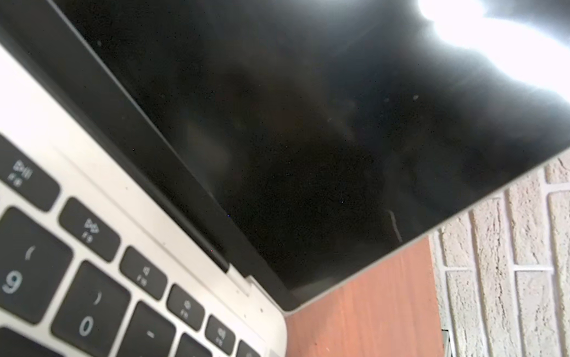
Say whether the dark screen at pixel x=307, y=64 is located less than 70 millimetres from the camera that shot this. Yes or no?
No
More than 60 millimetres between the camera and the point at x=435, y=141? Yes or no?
Yes
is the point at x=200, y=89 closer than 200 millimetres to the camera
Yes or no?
Yes
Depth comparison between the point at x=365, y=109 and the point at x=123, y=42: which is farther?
The point at x=365, y=109
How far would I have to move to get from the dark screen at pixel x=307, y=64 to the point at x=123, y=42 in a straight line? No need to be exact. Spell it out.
Forty-five millimetres
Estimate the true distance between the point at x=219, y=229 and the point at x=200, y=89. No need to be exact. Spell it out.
Fifty millimetres
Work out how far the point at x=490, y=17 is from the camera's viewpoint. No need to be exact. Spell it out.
One hundred six millimetres
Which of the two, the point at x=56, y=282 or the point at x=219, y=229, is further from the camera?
The point at x=219, y=229
